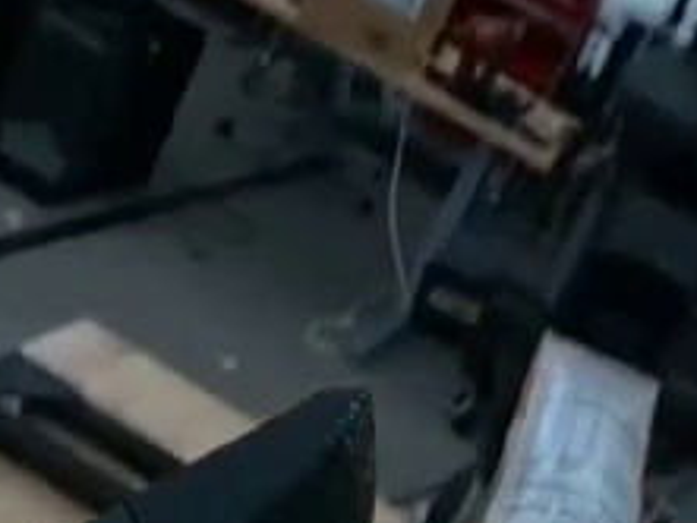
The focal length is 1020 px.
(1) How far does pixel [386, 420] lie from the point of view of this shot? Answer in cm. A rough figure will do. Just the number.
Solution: 271
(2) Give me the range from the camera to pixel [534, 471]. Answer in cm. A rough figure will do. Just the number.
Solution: 35
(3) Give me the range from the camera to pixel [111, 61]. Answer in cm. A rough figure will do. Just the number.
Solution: 293
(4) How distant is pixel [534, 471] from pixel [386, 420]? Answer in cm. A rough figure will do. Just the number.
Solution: 238
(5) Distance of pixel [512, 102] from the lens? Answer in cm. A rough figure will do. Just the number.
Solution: 289
